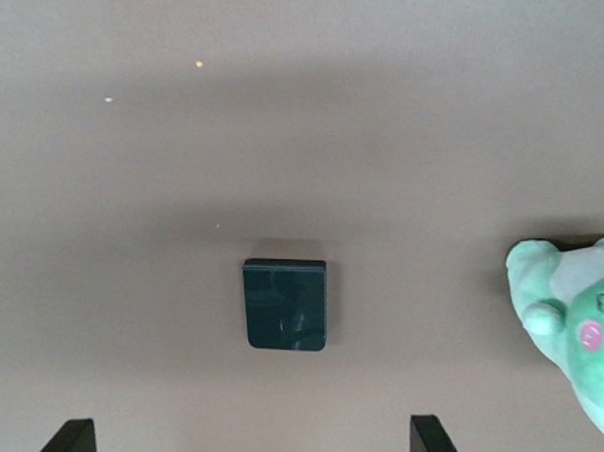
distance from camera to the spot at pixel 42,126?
approx. 17.6 in

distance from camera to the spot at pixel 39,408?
approx. 22.2 in

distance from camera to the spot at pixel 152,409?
approx. 21.5 in

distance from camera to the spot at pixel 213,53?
approx. 16.1 in

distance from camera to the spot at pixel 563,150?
approx. 15.9 in

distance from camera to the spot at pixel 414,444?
approx. 5.9 in

